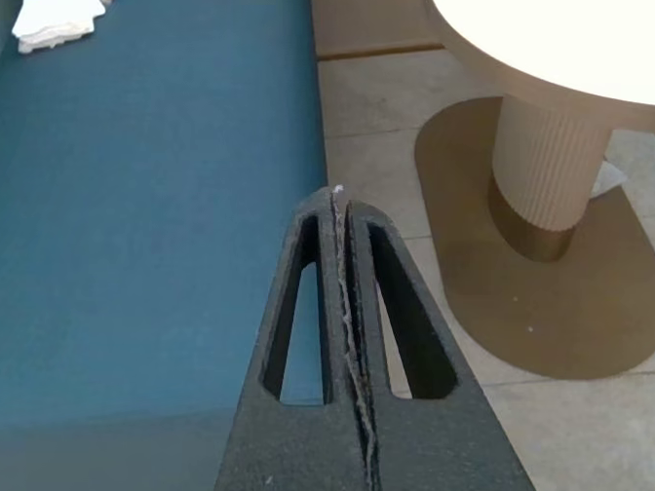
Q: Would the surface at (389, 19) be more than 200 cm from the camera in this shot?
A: no
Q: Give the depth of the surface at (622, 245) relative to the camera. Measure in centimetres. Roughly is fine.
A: approximately 124 cm
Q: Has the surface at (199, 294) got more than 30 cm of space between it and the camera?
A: yes
